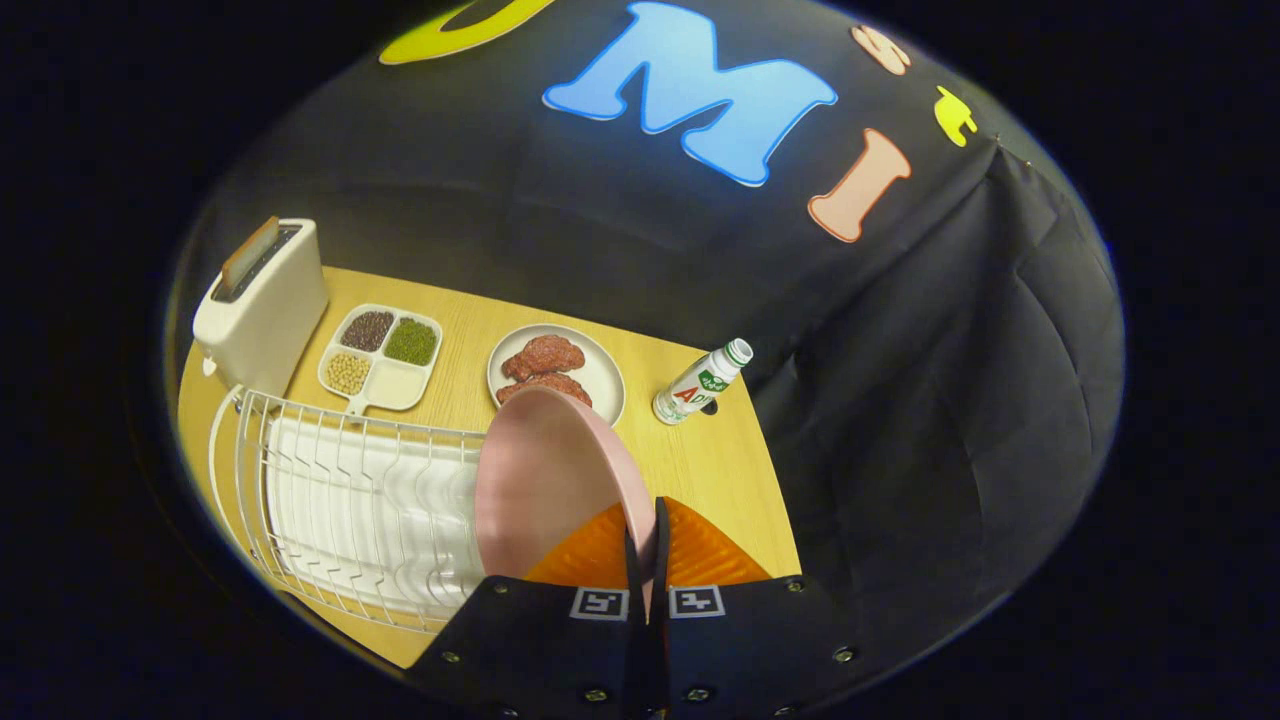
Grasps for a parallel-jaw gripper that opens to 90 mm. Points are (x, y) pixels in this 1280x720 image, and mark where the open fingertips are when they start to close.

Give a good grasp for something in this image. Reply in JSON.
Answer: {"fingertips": [[711, 346], [743, 375]]}

